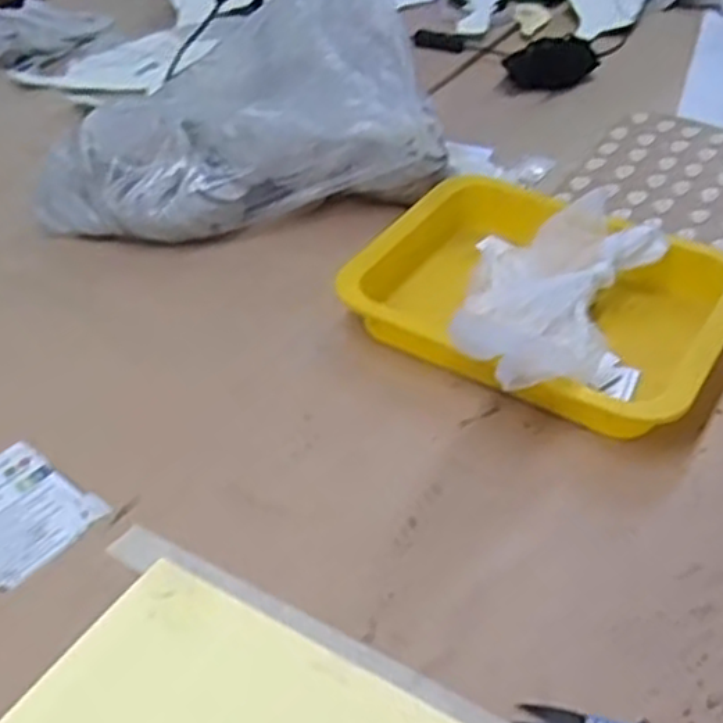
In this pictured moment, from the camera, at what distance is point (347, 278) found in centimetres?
63.0

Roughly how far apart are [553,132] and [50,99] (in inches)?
19.01

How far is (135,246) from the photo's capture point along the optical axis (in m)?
0.732

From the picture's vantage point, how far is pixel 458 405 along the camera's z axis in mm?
597

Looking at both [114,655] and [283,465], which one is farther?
[283,465]

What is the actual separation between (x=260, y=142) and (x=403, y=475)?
309mm

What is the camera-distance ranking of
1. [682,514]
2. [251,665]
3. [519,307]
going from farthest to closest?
1. [519,307]
2. [682,514]
3. [251,665]

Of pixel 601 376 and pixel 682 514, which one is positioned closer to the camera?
pixel 682 514

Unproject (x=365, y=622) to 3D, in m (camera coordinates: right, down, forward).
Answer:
(0.002, 0.137, 0.480)

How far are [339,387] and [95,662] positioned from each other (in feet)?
0.743

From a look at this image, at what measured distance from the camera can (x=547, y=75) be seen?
977 millimetres

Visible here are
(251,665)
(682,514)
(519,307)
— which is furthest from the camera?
(519,307)

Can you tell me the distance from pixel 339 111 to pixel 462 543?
1.022 ft

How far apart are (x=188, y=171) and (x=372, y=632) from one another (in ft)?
1.251

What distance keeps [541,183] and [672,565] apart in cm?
47.5

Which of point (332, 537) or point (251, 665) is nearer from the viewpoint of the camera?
point (251, 665)

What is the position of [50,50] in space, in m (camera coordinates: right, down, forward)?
(-0.329, -0.330, 1.018)

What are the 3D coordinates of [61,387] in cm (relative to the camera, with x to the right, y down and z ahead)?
(-19.4, 1.8, 61.5)

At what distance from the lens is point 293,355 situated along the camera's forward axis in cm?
62.8

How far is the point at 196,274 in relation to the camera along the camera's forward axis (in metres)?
0.700

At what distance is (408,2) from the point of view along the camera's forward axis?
1130 millimetres

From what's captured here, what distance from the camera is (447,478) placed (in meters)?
0.548

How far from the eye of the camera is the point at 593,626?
0.469m
